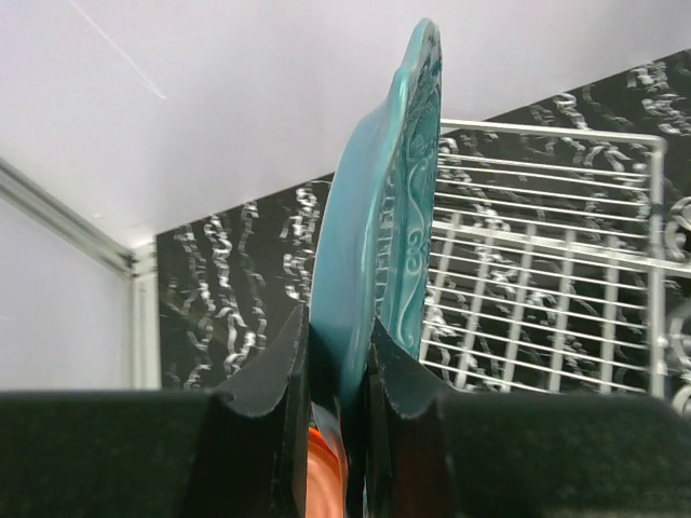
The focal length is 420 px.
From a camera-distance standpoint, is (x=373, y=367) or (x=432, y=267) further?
(x=432, y=267)

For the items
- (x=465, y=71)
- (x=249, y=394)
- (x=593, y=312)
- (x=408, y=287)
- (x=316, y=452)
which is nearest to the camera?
(x=249, y=394)

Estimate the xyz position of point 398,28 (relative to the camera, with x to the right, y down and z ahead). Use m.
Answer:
(0.064, -0.292, 0.519)

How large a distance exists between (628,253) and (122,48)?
65.5cm

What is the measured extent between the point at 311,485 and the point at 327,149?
1.539ft

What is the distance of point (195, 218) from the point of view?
718mm

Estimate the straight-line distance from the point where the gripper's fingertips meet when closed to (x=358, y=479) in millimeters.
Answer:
55

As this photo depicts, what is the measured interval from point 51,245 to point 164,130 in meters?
0.239

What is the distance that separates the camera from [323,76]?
1.792ft

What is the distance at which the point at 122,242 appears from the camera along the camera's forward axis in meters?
0.718

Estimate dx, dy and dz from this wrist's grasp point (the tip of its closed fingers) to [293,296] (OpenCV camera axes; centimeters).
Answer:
(-7.6, 2.9, 46.4)

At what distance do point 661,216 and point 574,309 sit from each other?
184mm

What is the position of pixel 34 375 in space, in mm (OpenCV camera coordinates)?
(-375, 134, 498)

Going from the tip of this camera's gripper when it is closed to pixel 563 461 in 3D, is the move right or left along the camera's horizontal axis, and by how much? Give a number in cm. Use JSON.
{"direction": "right", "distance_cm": 1.8}

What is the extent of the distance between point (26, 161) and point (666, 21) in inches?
36.41

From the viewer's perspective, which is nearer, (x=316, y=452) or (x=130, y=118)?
(x=316, y=452)

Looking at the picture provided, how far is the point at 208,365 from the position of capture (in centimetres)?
58.9

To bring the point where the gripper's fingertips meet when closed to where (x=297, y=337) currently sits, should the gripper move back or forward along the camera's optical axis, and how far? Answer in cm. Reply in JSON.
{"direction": "back", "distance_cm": 4.1}

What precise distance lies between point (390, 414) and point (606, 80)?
81.2 cm

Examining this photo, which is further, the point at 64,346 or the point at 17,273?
the point at 64,346

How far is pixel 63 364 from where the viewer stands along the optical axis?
0.546 m

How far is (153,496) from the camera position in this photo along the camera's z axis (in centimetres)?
3.0

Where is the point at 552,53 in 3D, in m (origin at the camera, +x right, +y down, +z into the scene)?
(0.304, -0.311, 0.617)

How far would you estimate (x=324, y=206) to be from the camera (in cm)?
67.8

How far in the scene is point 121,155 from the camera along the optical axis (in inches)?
22.33

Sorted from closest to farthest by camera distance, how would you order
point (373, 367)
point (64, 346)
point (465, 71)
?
1. point (373, 367)
2. point (64, 346)
3. point (465, 71)

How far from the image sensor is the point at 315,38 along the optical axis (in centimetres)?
50.1
